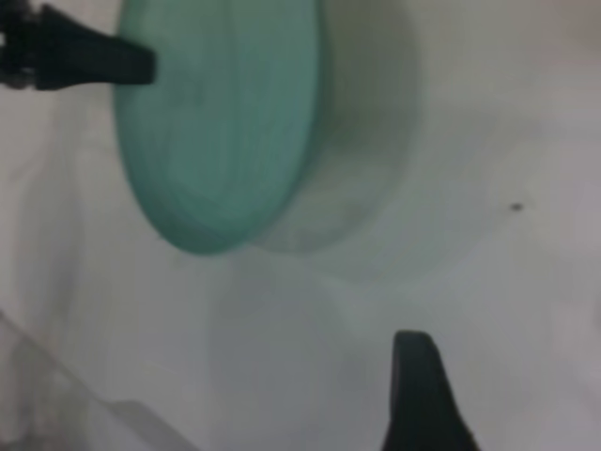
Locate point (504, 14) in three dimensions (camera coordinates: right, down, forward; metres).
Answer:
(0.109, -0.112, 0.299)

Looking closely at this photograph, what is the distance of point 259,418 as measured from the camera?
1.268ft

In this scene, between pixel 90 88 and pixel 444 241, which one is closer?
pixel 444 241

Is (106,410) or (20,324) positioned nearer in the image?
(106,410)

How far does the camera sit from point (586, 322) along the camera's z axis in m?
0.270

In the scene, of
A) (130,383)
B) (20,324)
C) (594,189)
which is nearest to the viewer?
(594,189)

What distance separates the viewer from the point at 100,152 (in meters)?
0.510

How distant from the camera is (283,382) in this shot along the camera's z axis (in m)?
0.376

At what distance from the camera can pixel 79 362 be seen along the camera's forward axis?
0.516 meters

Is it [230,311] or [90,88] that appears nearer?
[230,311]

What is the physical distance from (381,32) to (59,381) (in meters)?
0.418

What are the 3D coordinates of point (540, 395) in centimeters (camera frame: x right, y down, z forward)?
(11.9, 8.0, 28.1)

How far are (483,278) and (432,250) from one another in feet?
0.103

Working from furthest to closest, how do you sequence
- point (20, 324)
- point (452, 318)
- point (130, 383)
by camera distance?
1. point (20, 324)
2. point (130, 383)
3. point (452, 318)

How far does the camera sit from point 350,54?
35.4 cm

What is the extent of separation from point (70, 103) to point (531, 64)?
416 millimetres

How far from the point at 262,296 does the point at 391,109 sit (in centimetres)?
15.0

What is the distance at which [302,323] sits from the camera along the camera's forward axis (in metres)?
0.368

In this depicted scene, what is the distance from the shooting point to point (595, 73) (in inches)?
10.73

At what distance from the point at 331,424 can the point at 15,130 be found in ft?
1.505

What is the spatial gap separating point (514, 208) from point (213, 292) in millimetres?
220

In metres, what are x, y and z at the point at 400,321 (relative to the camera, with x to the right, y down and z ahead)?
(0.060, 0.052, 0.326)

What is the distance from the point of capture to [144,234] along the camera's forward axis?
0.468 meters
